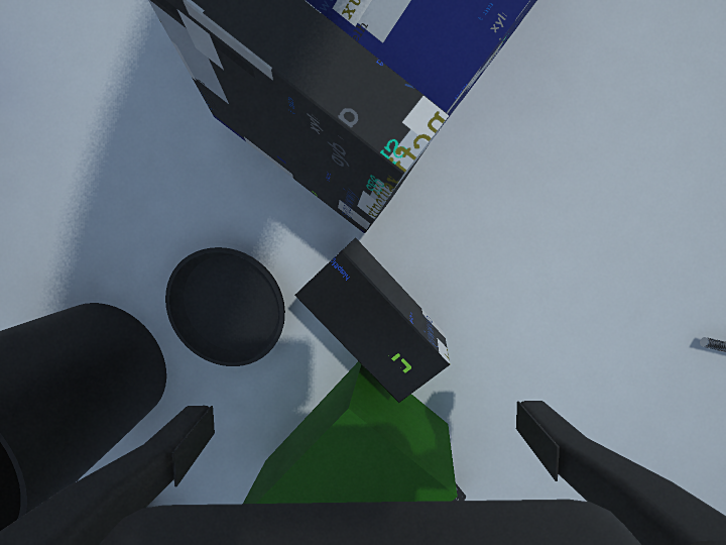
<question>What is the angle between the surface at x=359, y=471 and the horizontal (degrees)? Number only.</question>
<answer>0</answer>
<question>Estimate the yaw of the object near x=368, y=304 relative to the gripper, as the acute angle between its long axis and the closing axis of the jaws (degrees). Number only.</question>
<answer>47</answer>
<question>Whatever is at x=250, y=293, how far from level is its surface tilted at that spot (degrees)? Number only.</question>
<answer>0</answer>
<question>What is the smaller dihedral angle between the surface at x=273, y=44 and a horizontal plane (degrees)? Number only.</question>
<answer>24</answer>
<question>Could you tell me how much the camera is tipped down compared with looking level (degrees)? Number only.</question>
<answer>74</answer>
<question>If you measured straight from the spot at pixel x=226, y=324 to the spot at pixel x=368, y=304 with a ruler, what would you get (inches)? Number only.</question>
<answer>4</answer>
